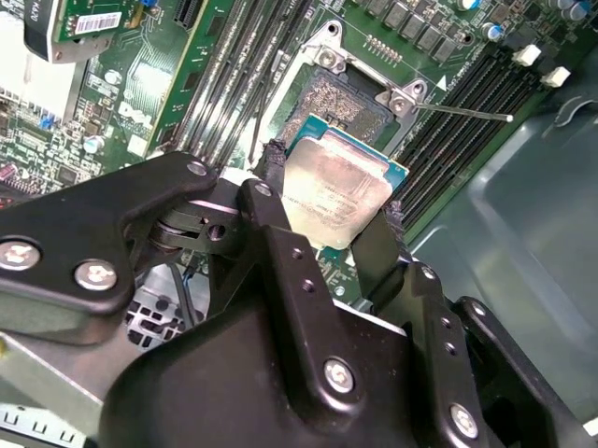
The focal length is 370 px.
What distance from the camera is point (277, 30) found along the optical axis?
0.189 m

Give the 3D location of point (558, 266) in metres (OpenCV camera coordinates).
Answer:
(0.109, 0.019, 0.153)

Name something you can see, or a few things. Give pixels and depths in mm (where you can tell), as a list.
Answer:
- thin wire lever (467, 111)
- cpu (338, 198): 146 mm

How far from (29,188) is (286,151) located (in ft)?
0.670

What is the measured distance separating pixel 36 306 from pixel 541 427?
102 millimetres

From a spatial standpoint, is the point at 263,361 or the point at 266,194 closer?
the point at 263,361

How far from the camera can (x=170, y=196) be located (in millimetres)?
90

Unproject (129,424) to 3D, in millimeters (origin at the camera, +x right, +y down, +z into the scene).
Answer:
(-22, 27, 48)

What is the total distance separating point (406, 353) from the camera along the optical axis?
87mm

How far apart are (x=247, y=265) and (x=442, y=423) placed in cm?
5.2

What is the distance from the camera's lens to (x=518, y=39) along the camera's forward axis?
0.563ft

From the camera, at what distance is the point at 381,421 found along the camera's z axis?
0.066 metres

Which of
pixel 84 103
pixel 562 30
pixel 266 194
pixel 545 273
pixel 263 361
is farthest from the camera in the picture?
pixel 84 103

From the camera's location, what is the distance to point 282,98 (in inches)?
8.13

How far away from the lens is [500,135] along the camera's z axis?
212 millimetres

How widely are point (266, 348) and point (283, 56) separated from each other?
0.169m

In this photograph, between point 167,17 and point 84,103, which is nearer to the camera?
point 167,17

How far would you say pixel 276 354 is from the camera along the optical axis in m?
0.067
